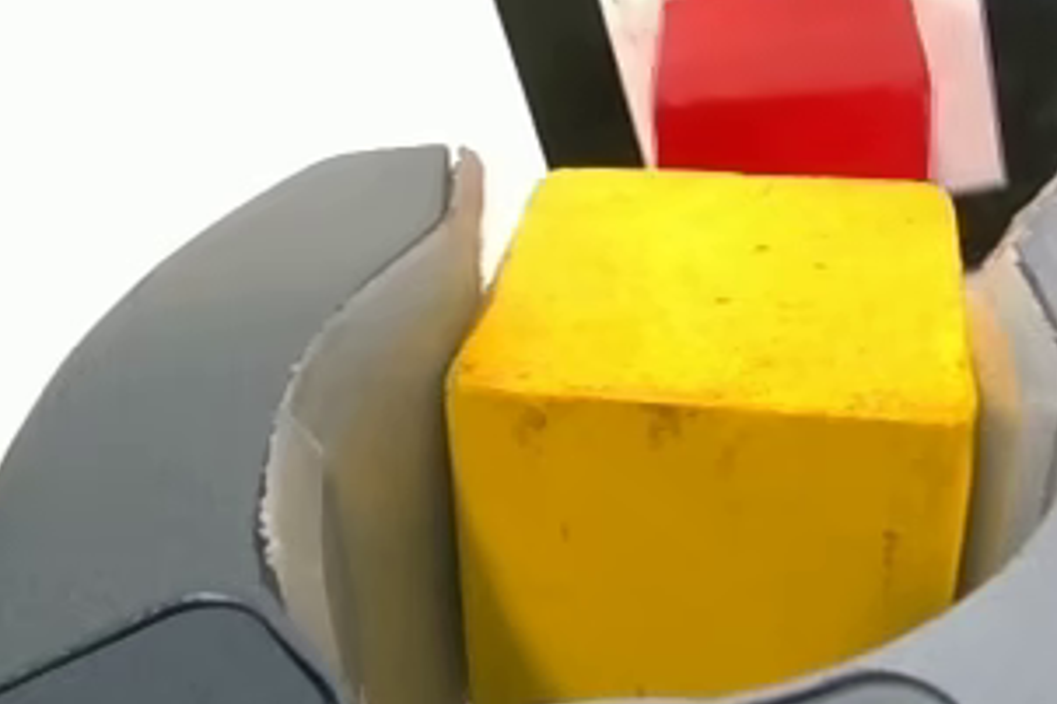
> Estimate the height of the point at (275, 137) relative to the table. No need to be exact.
0 centimetres
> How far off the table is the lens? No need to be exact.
22 centimetres
